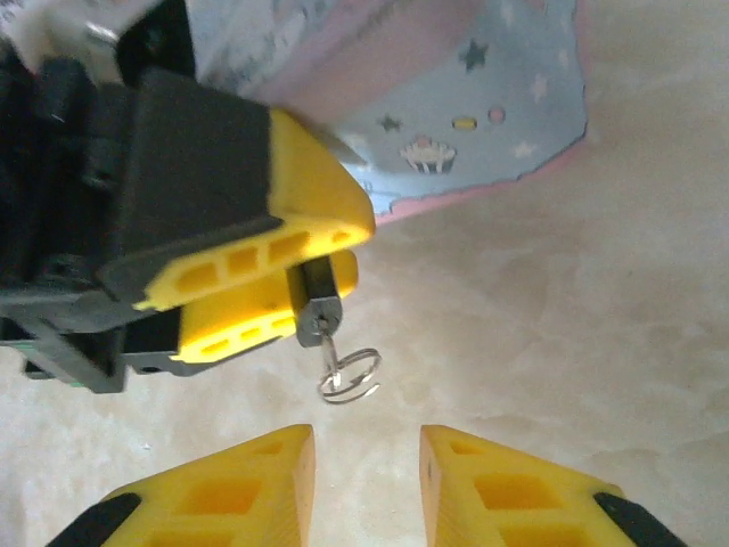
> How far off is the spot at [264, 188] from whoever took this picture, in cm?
~10.3cm
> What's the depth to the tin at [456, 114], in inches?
~4.6in
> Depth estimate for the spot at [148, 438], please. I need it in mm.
~252mm
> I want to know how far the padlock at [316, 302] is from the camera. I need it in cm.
~11.9cm
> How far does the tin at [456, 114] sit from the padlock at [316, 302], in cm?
~6.1cm
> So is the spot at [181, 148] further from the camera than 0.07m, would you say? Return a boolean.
true
